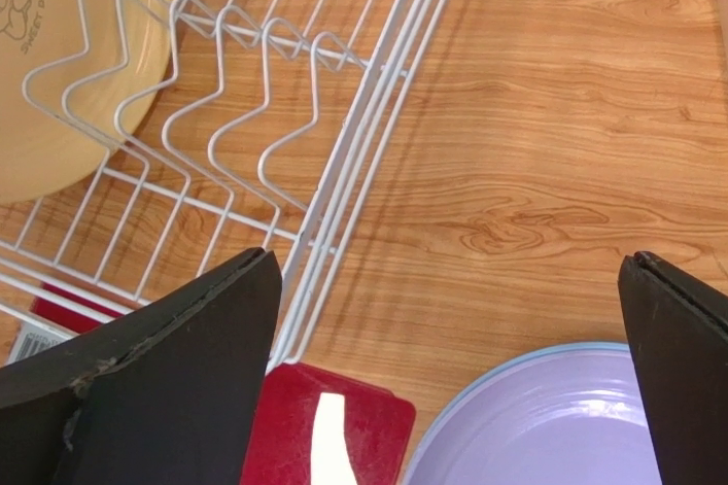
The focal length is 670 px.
Prompt: If someone blew on the lilac plate located at x=555, y=471 from the side facing the middle of the photo, which way would it drift in the image, left or right?
Response: right

Prompt: Would a small pan to the left move the lilac plate located at x=555, y=471 closer to the edge of the picture?
Response: yes

